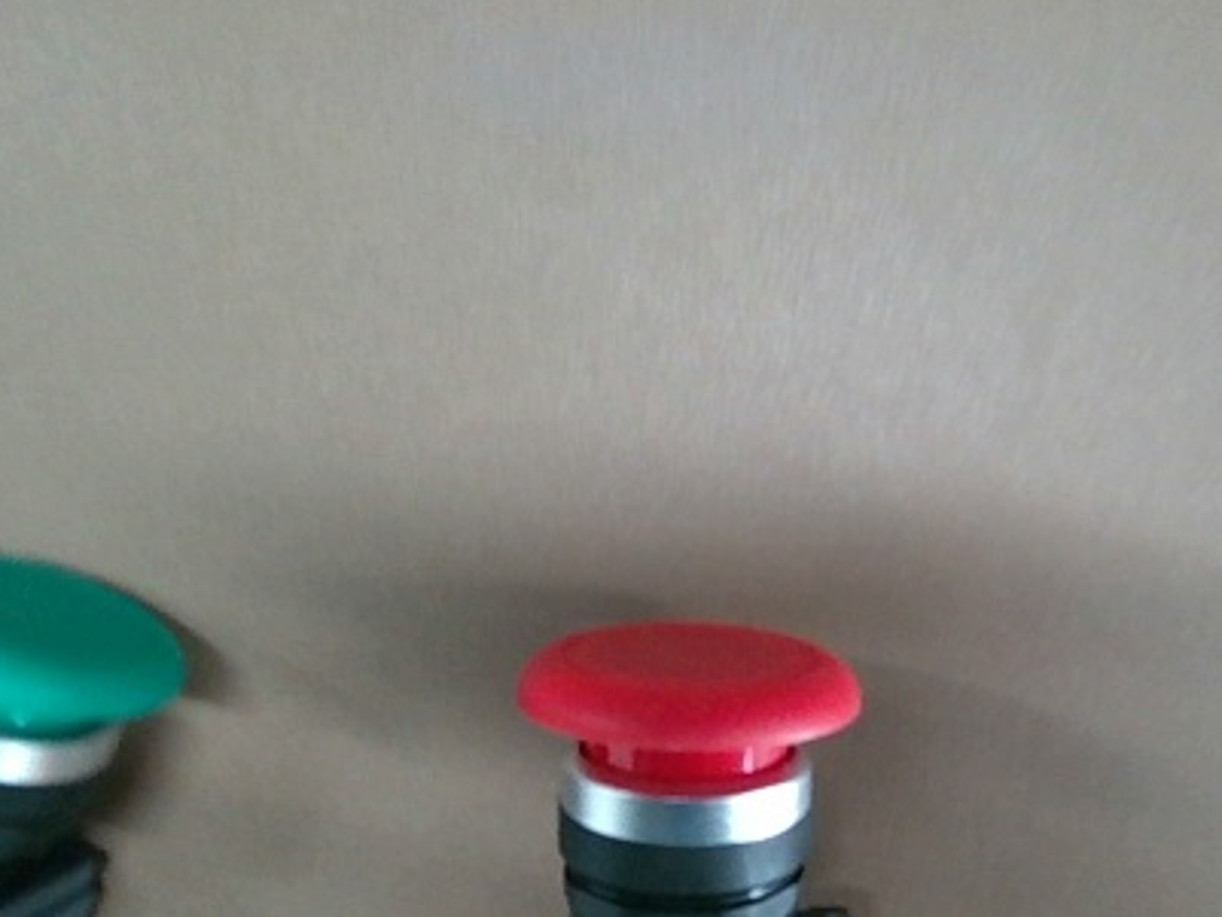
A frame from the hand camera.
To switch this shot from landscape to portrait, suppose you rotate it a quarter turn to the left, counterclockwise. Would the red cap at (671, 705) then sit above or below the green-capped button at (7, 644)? Above
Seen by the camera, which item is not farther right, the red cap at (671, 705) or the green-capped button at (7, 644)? The green-capped button
